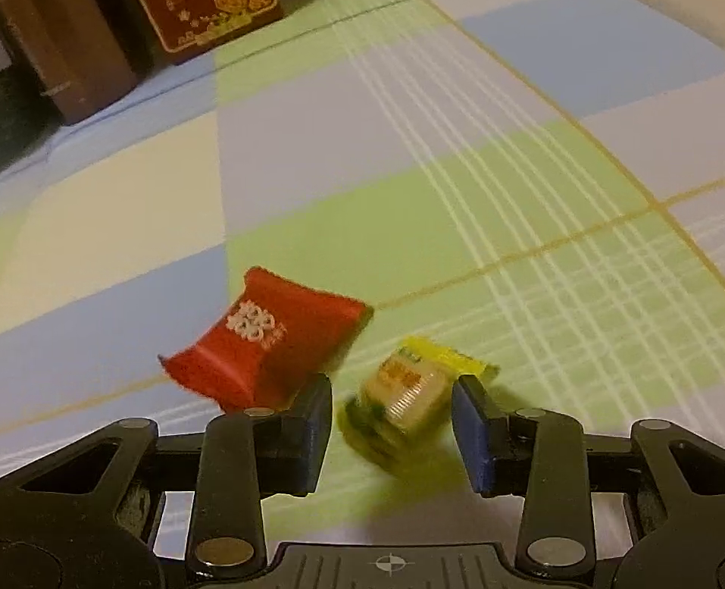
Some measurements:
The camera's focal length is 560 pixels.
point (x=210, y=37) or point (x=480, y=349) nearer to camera point (x=480, y=349)
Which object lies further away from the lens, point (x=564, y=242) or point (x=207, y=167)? point (x=207, y=167)
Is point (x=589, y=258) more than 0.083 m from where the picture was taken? yep
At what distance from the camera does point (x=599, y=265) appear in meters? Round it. 0.19 m
